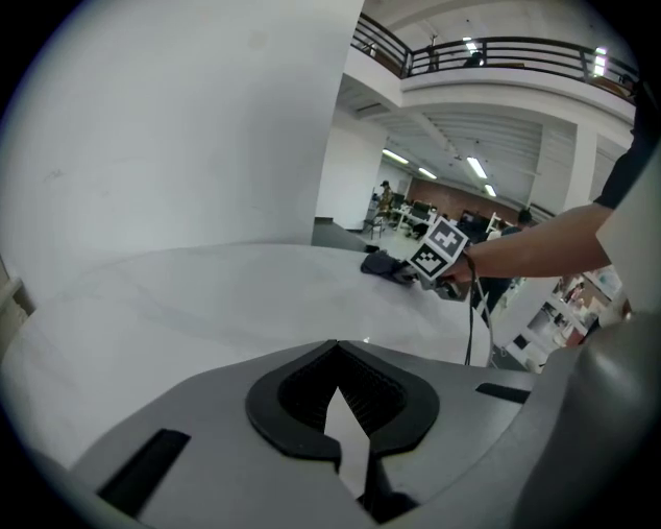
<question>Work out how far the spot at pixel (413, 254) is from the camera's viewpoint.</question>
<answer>10.7 inches</answer>
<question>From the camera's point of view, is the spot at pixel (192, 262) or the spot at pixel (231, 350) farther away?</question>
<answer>the spot at pixel (192, 262)</answer>
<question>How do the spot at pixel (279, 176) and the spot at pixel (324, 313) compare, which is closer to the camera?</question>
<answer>the spot at pixel (324, 313)</answer>
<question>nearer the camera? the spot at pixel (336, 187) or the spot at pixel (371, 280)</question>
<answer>the spot at pixel (371, 280)</answer>
